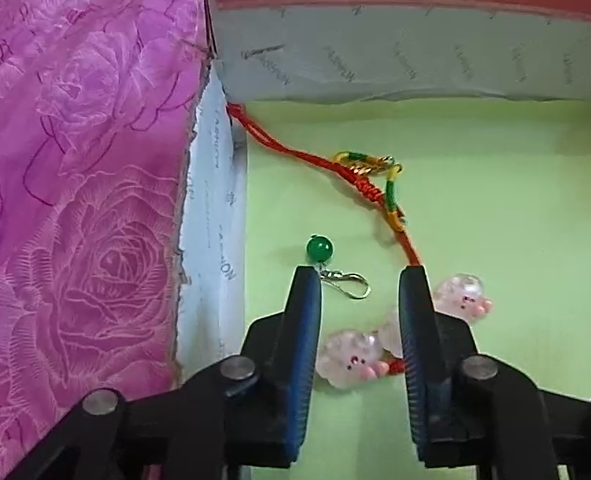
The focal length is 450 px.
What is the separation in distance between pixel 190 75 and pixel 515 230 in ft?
0.558

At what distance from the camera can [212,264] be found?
14.4 centimetres

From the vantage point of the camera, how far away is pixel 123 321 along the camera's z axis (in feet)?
0.486

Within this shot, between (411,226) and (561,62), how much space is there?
10.0 centimetres

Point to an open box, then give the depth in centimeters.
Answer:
[436,51], 15.9 centimeters

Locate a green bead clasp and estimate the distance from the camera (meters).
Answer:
(321,247), 0.165 meters

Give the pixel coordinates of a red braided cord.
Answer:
(364,181)

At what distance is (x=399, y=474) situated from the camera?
126 millimetres

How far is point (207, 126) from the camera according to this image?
5.91 inches

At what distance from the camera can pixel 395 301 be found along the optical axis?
0.157 meters

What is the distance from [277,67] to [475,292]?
11.2 centimetres

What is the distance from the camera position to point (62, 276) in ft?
0.515

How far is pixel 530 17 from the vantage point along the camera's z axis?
139 millimetres

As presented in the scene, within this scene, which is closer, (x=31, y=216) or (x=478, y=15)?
(x=478, y=15)

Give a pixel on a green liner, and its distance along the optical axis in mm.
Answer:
[510, 219], 173 mm

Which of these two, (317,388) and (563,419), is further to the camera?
(317,388)

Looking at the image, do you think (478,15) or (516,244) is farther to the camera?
(516,244)

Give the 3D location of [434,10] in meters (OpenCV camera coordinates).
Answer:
(0.049, -0.082, 0.140)

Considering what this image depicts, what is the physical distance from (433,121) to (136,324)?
0.487 feet

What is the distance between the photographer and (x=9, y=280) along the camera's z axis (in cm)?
15.6

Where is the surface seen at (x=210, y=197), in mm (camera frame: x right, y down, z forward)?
(-28, -14, 148)
